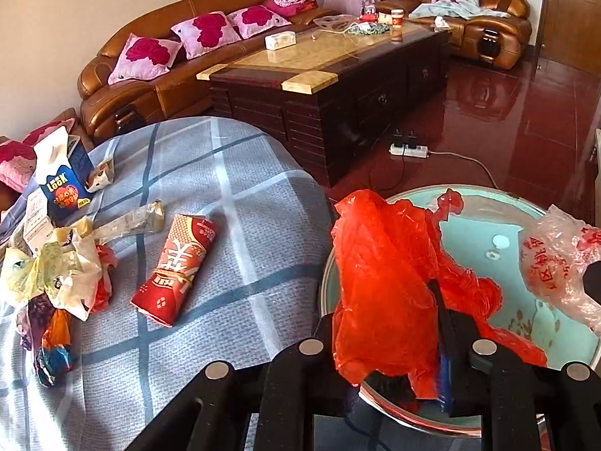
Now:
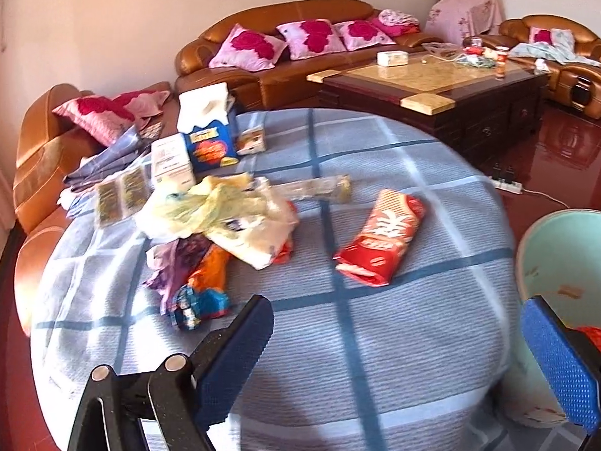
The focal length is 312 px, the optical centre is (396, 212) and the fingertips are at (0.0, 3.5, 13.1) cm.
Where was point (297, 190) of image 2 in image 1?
[116, 228]
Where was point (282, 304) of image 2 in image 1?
[105, 353]
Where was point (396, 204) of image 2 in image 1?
[183, 230]
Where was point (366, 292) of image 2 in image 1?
[160, 335]
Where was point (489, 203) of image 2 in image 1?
[294, 204]
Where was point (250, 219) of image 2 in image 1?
[65, 276]
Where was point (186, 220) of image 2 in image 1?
[24, 288]
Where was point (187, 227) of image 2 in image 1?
[25, 295]
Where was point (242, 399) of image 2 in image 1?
[82, 447]
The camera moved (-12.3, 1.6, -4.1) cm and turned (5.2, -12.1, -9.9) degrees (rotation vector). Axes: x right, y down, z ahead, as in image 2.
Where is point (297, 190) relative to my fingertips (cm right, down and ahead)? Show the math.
Same point in image 1: (116, 228)
Lens distortion: too large to triangulate
Depth by eye ≈ 30.4 cm
Right of the camera ≈ -10.0 cm
Down from the camera ≈ -2.1 cm
From the fingertips = (right, down, depth) - fingertips = (-10.0, -2.1, 30.4) - (0.0, 3.5, 13.1) = (-10.0, -5.6, 17.3) cm
If I closed now, would that point be between the fingertips? no
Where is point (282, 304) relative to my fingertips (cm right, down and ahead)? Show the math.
Same point in image 1: (105, 353)
Lens distortion: too large to triangulate
Depth by eye ≈ 21.7 cm
Right of the camera ≈ -8.6 cm
Down from the camera ≈ 7.0 cm
From the fingertips = (right, down, depth) - fingertips = (-8.6, 7.0, 21.7) - (0.0, 3.5, 13.1) = (-8.6, 3.5, 8.6) cm
If I closed now, would that point be between the fingertips? no
